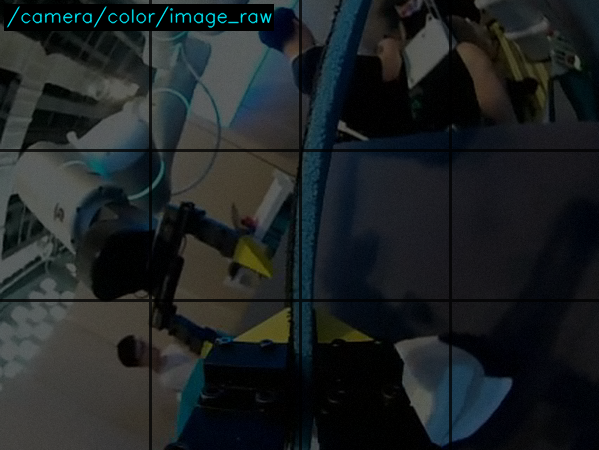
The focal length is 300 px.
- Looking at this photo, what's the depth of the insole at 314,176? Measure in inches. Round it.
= 3
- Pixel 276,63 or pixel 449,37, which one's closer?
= pixel 449,37
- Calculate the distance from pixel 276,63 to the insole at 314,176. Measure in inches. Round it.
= 78
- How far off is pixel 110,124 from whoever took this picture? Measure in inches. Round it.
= 14
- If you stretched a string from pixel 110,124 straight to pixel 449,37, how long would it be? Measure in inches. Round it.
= 43
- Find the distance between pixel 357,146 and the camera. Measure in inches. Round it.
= 32
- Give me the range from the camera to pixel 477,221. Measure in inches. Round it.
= 13
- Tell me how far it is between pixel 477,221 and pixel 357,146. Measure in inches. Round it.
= 21
